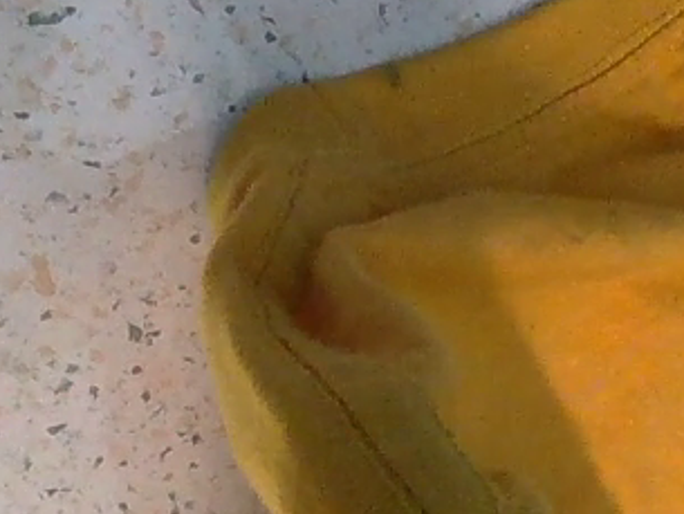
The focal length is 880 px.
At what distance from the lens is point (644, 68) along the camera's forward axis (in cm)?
19.5

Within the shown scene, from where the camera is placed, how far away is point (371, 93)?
17.5 cm

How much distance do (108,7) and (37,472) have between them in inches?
3.35

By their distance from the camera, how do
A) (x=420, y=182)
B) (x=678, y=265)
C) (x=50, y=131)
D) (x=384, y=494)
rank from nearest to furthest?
(x=384, y=494), (x=50, y=131), (x=420, y=182), (x=678, y=265)

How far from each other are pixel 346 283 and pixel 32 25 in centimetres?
7.0

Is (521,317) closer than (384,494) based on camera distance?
No

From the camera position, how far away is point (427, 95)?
17.9cm

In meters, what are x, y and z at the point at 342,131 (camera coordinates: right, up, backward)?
(0.000, 0.025, -0.172)

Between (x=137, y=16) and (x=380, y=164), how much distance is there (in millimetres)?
53

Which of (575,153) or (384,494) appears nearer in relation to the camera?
(384,494)

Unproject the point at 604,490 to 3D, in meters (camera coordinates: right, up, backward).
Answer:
(0.067, -0.060, -0.221)

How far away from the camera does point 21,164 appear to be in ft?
0.508

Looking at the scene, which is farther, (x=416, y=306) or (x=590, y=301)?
(x=590, y=301)

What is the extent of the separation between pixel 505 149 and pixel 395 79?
0.098ft

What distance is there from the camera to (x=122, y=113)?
15.9 centimetres

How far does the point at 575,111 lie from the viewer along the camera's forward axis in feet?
0.628

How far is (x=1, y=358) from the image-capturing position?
16.0 centimetres

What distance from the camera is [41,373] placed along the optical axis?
0.163m

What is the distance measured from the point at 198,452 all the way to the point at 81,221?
0.052 m

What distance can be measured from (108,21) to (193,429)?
0.259 ft

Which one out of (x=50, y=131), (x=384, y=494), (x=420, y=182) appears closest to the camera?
(x=384, y=494)

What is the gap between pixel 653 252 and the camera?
7.83 inches

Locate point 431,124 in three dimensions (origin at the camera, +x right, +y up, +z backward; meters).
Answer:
(0.019, 0.028, -0.180)
